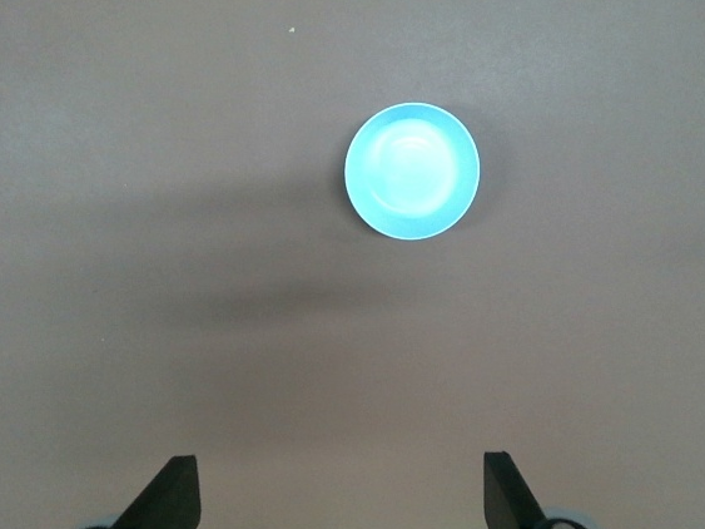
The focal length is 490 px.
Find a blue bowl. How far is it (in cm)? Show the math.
Location: (413, 158)
Endpoints: (411, 103), (411, 238)
Size in the image = 238 − 103 = 135 px
Real size ≈ 12.3 cm
Depth = focal length × real size / size in the image = 490 × 12.3 / 135 = 44.6 cm
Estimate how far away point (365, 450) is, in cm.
57.1
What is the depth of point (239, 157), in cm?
47.2
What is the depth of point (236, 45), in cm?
44.1
